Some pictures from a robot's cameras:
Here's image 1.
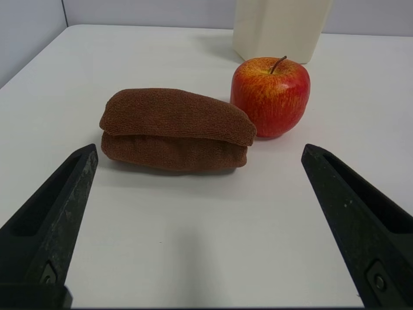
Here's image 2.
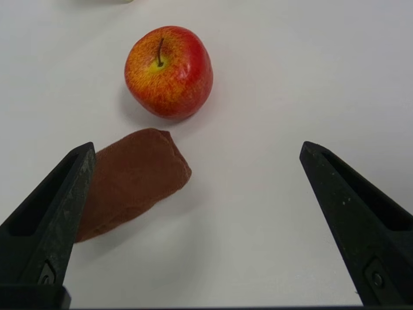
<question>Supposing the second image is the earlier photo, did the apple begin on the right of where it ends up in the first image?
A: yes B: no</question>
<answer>B</answer>
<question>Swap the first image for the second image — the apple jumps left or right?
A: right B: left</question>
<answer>B</answer>
